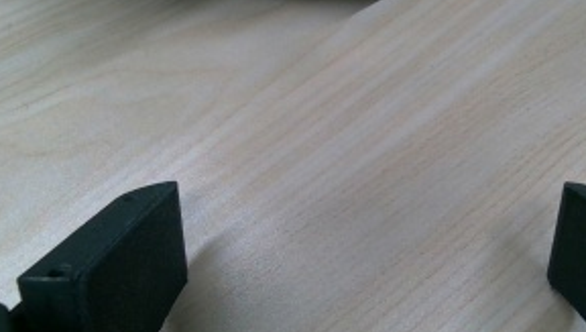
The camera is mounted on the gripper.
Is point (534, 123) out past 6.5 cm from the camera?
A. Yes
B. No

A

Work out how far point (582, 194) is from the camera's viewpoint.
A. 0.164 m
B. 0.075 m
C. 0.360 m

B

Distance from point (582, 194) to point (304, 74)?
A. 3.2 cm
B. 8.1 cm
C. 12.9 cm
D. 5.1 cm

B

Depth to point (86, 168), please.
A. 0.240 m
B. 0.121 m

B

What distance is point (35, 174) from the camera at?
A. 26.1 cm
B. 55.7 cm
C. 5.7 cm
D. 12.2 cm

D

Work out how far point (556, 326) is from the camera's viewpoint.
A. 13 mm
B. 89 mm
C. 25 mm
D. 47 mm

B

